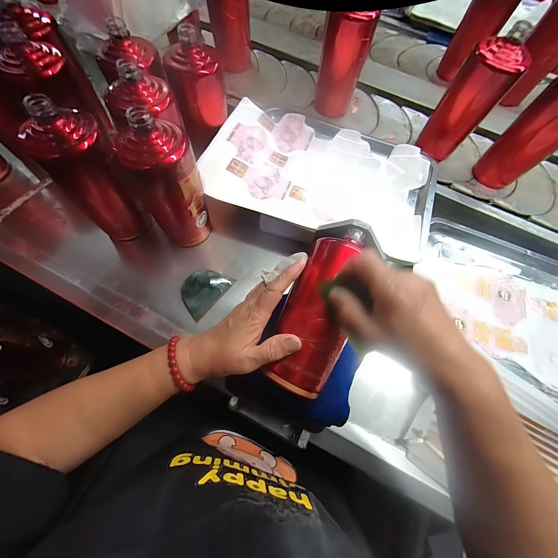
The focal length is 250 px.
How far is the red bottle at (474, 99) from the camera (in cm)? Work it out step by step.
Edge pixels: (530, 23), (421, 150)
Real span ≈ 29.9 cm
Span in pixels = √((530 − 421)² + (150 − 23)²) = 167 px
Distance from the camera = focal length × real span / span in pixels = 250 × 29.9 / 167 = 44.8 cm
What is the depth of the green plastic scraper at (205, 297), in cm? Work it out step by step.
Edge pixels: (235, 279), (194, 322)
Real span ≈ 9.1 cm
Span in pixels = √((235 − 194)² + (322 − 279)²) = 59 px
Distance from the camera = focal length × real span / span in pixels = 250 × 9.1 / 59 = 38.6 cm
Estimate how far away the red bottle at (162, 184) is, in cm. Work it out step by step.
Edge pixels: (136, 106), (186, 247)
Real span ≈ 20.6 cm
Span in pixels = √((186 − 136)² + (247 − 106)²) = 150 px
Distance from the camera = focal length × real span / span in pixels = 250 × 20.6 / 150 = 34.3 cm
